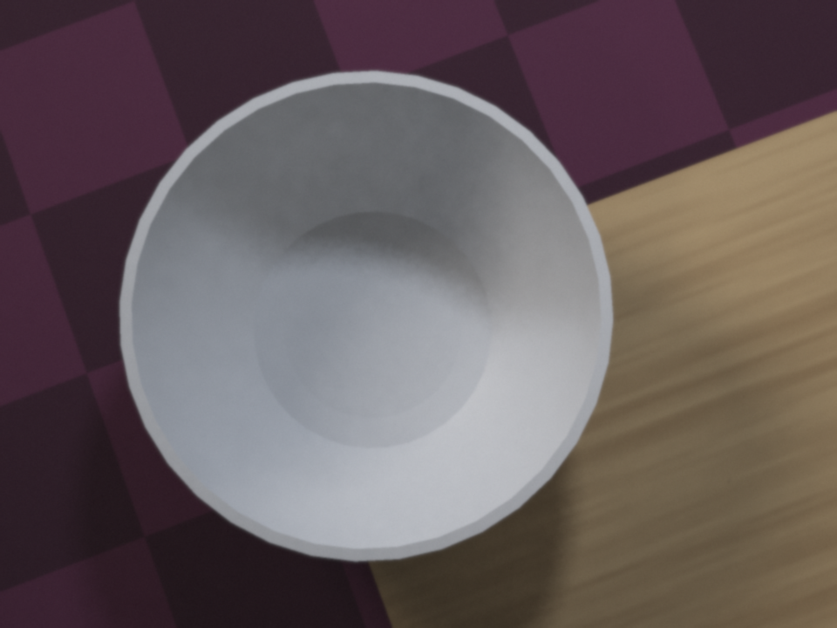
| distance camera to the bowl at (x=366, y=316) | 41.9 centimetres. |
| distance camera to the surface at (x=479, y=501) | 38.4 centimetres. |
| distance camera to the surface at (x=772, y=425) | 41.7 centimetres. |
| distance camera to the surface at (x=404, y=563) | 41.4 centimetres. |
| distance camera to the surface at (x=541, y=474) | 37.4 centimetres. |
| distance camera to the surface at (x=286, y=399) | 41.5 centimetres. |
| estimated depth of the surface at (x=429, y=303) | 41.9 centimetres. |
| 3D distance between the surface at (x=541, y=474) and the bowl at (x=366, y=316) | 7.4 centimetres. |
